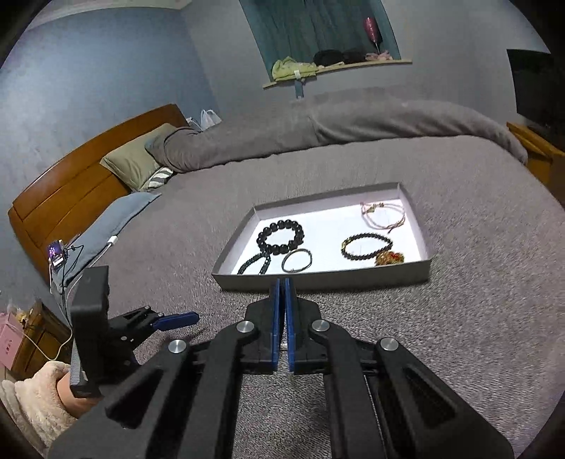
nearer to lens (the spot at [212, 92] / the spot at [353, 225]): the spot at [353, 225]
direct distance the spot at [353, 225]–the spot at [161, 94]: 219.0 cm
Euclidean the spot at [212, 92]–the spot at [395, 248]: 274.9 cm
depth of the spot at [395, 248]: 26.8 cm
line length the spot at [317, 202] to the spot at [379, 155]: 29.1 cm
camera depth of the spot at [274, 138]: 83.8 cm
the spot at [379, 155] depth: 53.4 cm
